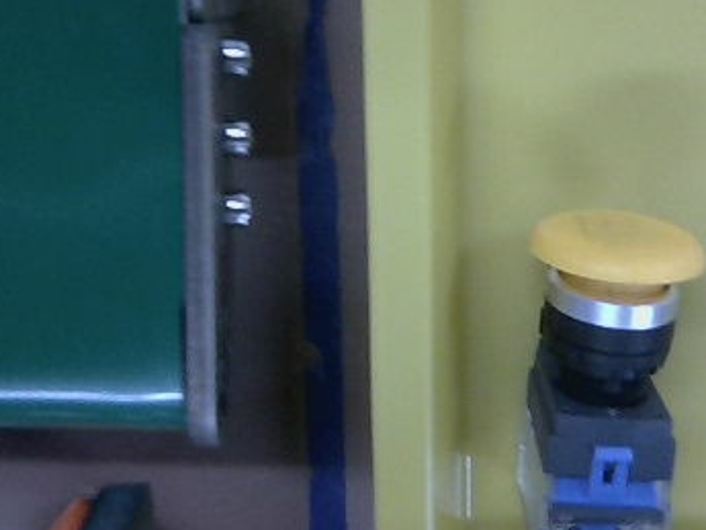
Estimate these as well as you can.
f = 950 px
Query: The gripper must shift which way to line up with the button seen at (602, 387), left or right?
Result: The answer is right.
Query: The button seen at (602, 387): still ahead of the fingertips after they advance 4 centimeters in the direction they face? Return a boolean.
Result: true
